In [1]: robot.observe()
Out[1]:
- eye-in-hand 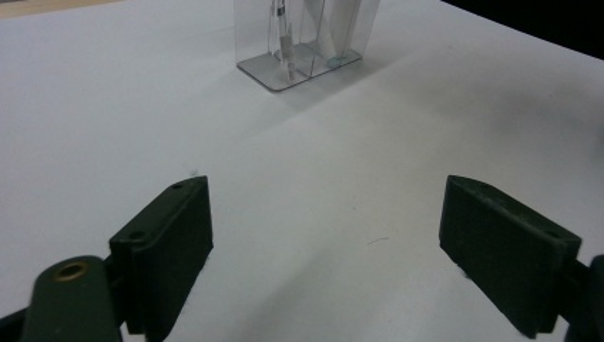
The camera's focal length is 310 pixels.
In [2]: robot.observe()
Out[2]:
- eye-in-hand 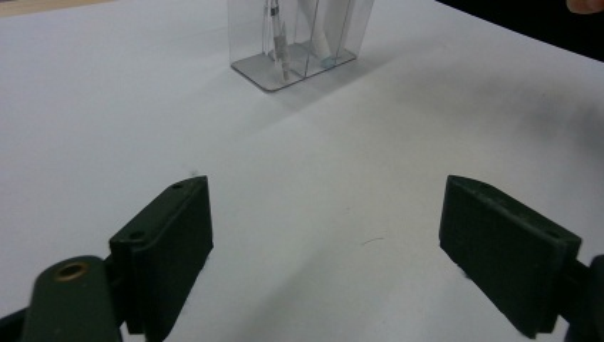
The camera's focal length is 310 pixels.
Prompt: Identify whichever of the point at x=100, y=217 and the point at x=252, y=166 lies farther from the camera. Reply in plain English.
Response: The point at x=252, y=166.

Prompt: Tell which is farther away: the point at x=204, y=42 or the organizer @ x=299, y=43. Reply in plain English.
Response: The point at x=204, y=42 lies farther out.

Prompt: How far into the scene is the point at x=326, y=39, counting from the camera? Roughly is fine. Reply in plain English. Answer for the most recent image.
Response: Approximately 27 cm.

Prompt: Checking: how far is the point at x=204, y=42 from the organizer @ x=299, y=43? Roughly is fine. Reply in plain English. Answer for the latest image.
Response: Somewhere around 12 cm.

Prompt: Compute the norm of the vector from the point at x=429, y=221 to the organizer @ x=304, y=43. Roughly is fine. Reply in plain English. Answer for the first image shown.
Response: roughly 17 cm

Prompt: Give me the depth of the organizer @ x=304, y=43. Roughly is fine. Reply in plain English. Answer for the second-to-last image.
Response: Its depth is about 25 cm.

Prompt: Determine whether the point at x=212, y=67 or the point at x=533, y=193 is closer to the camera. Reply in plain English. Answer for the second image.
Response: The closer one is the point at x=533, y=193.

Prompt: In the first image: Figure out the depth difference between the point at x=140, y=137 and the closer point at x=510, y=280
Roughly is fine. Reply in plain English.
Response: The point at x=140, y=137 sits 14 cm further back.

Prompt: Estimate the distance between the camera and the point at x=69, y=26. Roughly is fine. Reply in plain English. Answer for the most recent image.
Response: Its depth is about 30 cm.

